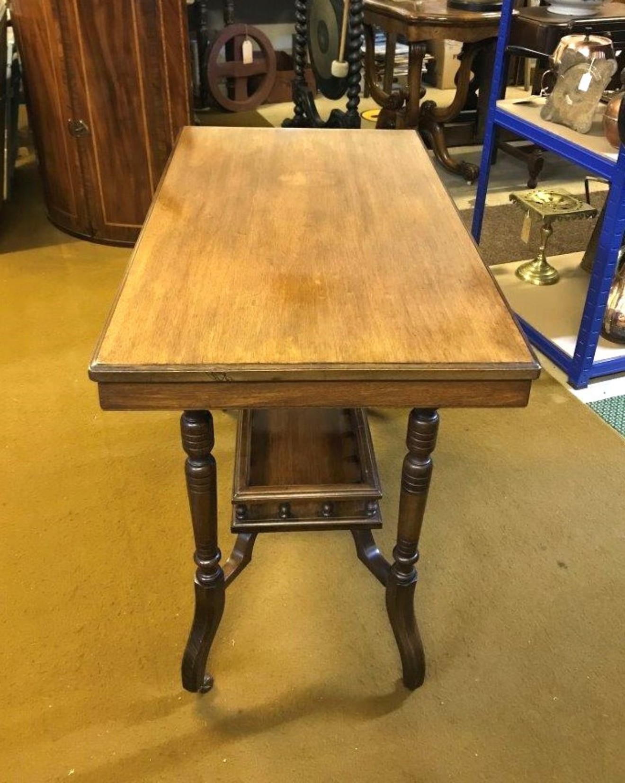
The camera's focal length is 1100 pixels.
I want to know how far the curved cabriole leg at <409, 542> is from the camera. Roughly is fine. 6 ft.
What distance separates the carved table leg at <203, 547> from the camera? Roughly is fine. 6 ft.
